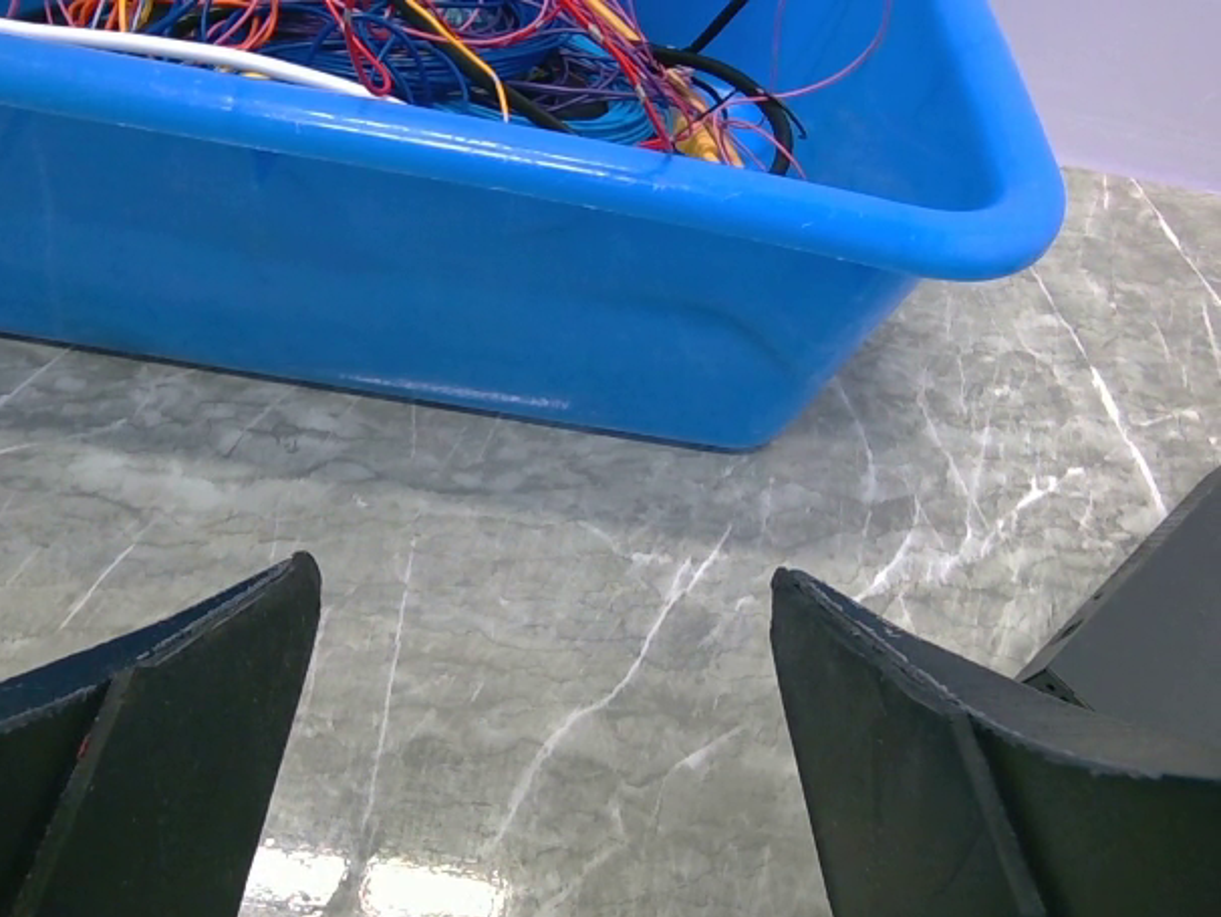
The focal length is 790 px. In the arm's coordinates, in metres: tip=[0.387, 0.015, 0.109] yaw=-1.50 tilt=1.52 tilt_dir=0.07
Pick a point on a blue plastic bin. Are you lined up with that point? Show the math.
Blue plastic bin: pixel (129, 206)
Where the gripper would land if lowered straight down: (506, 746)
Gap right in the image ≈ -0.115 m
Gap up in the image ≈ 0.108 m
Image right, in the arm's axes = (cos(yaw), sin(yaw)) = (cos(-1.50), sin(-1.50)) = (0.071, -0.997)
Image up, in the arm's axes = (-sin(yaw), cos(yaw)) = (0.997, 0.071)
Move = gap right · image right + gap up · image up = -0.115 · (0.071, -0.997) + 0.108 · (0.997, 0.071) = (0.100, 0.122) m
New position = tip + move = (0.387, 0.015) + (0.100, 0.122) = (0.487, 0.137) m
Length of the move = √(0.100² + 0.122²) = 0.158 m
Lined up (within 0.02 m)? 0.158 ≥ 0.02, so no
